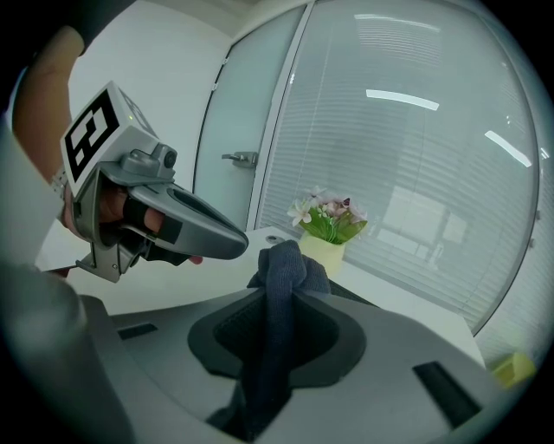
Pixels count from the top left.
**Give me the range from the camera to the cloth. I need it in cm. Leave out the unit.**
10.0

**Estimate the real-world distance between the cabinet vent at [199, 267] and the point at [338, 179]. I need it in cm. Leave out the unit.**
not in view

